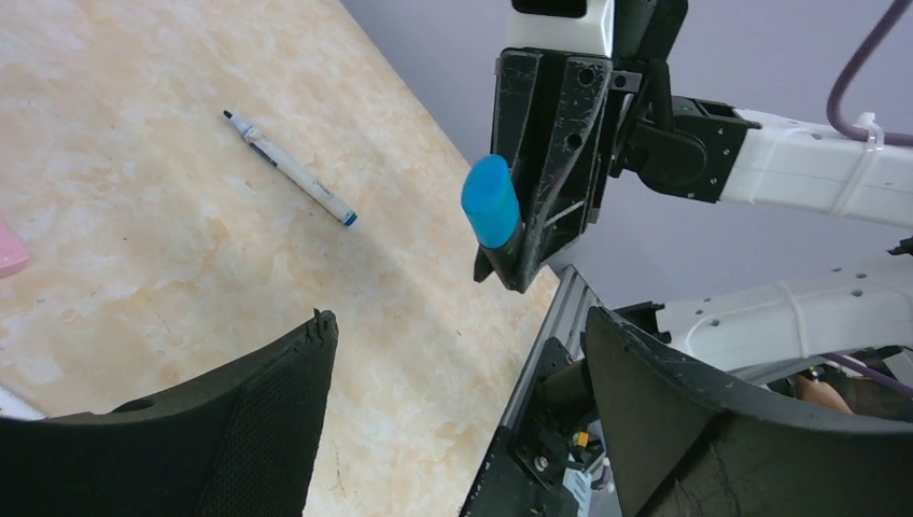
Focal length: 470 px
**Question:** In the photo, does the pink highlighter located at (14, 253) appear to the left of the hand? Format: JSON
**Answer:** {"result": true}

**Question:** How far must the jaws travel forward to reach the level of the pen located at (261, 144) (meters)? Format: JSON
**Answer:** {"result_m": 0.245}

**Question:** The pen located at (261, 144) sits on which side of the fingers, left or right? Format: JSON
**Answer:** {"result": "left"}

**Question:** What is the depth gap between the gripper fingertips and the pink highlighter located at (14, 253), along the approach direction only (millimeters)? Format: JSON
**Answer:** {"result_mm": 67}

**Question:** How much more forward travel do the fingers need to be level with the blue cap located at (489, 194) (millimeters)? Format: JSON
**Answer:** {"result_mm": 46}

